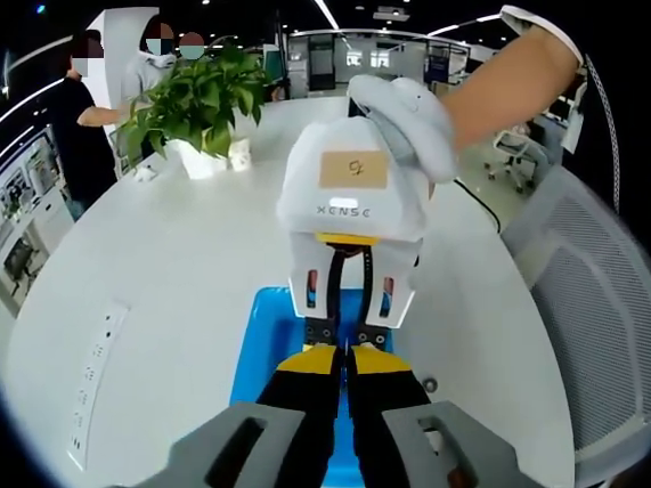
Input: Depth of point 308,226 from the viewer?
Output: 4 inches
Input: Relative to the camera, is the container at 263,328 farther off than point 267,51?
Output: no
Input: Of point 309,218 and point 360,46, which sits deeper in the scene?
Output: point 360,46
Input: In three-dimensional space, how far apart are point 397,35 and the container at 263,328?
Output: 223 inches
Input: how far away is point 267,51 from point 308,226
Output: 65 inches
Input: From the camera's point of view, which is nearer: point 437,365 or point 154,121?
Output: point 437,365
